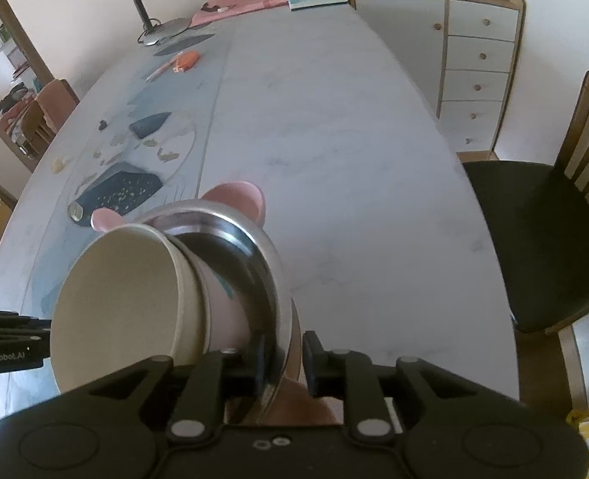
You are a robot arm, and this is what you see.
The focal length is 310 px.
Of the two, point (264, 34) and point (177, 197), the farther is point (264, 34).
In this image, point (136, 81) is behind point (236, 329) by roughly 50 centimeters.
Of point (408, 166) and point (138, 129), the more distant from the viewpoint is point (138, 129).
